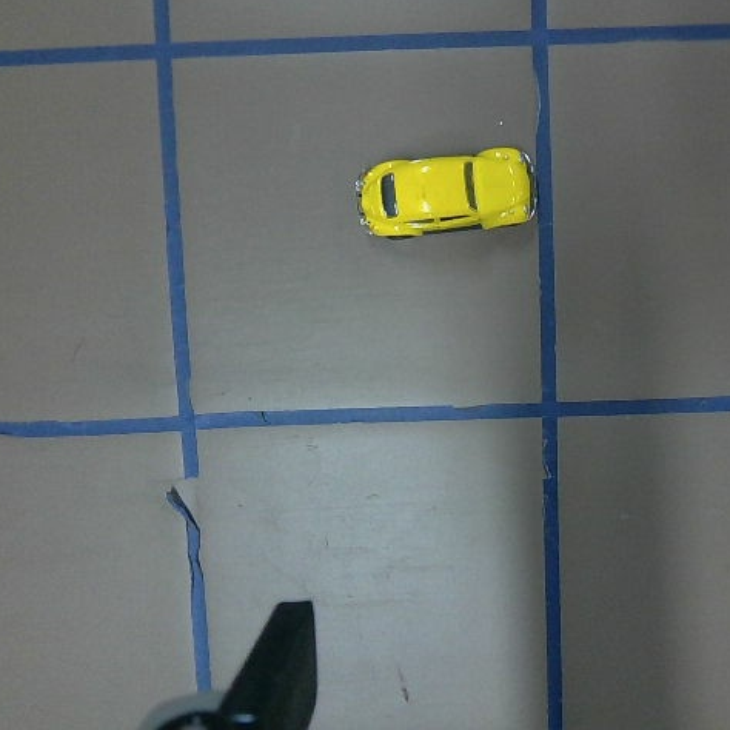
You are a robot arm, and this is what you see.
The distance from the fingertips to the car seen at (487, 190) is 0.315 metres.
